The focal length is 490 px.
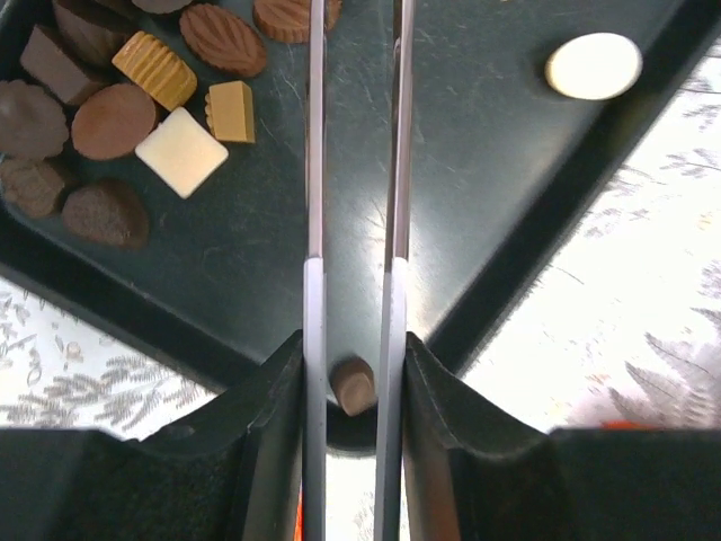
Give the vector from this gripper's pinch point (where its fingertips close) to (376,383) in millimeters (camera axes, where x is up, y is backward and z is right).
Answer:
(-38, -100, 10)

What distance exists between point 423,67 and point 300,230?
0.307 feet

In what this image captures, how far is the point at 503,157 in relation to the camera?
235mm

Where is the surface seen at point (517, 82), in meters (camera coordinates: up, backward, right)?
(0.088, -0.227, 0.074)

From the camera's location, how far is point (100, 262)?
8.69 inches

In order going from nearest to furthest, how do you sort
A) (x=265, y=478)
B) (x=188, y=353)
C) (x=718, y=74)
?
(x=265, y=478), (x=188, y=353), (x=718, y=74)

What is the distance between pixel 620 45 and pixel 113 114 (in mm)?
218

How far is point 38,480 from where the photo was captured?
32 millimetres

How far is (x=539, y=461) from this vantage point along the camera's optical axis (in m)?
0.037

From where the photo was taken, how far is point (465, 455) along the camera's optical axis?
0.049 m

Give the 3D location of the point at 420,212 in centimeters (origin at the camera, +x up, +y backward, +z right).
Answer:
(2.8, -23.6, 2.9)

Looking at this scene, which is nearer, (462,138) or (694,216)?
(462,138)

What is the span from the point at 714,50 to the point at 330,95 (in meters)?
0.193

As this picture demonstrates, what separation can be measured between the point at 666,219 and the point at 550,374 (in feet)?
0.340

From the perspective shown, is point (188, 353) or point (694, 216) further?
point (694, 216)

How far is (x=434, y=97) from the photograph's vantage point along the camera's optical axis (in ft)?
0.736

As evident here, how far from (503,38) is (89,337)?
239 mm

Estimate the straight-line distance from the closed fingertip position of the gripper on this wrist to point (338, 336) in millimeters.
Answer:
97

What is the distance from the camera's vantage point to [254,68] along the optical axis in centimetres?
20.2

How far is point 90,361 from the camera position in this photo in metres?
0.233

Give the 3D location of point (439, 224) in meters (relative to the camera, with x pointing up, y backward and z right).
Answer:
(0.022, -0.239, 0.039)

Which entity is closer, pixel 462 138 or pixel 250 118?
pixel 250 118

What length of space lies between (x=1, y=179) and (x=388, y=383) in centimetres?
18.3

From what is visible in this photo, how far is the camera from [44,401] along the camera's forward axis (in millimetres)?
234

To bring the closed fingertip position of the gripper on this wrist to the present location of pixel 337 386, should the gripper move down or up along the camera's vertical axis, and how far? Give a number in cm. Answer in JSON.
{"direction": "down", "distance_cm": 3.8}

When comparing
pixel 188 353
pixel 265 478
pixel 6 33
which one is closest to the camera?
pixel 265 478

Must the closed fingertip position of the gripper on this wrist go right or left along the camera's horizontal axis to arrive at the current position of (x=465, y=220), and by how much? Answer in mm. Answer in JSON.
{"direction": "right", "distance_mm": 53}
